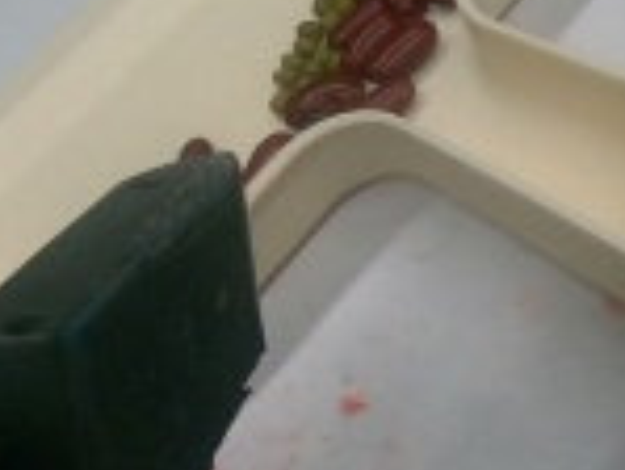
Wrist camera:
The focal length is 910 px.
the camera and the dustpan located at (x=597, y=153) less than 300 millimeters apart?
Yes.
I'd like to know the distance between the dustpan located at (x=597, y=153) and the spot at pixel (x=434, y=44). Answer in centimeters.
4 centimeters.
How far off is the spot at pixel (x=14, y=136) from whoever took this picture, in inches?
9 inches.
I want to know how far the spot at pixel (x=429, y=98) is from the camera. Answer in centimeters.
18 centimeters.
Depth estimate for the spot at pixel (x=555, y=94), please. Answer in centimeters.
16 centimeters.
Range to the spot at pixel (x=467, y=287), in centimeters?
15 centimeters.
